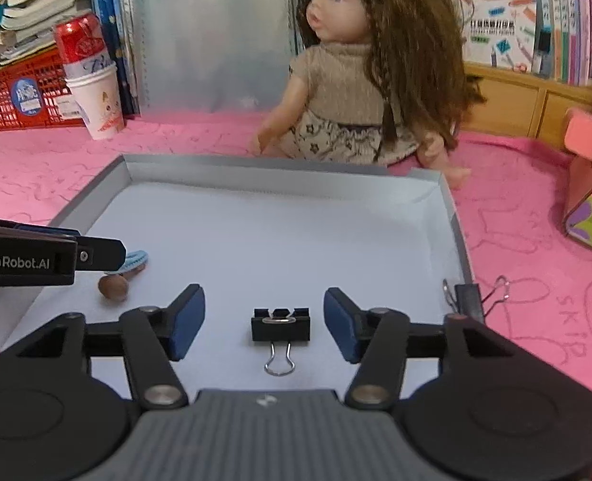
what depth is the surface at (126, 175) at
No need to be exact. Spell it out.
thirty-two centimetres
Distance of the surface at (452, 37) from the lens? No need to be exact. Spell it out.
twenty-four centimetres
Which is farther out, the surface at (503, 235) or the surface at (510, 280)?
the surface at (503, 235)
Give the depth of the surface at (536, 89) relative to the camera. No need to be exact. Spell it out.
thirty-three centimetres
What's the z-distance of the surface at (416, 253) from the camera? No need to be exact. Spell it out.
twenty-five centimetres
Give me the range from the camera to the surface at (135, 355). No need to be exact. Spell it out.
seven centimetres
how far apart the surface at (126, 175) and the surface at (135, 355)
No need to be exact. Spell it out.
thirty-one centimetres
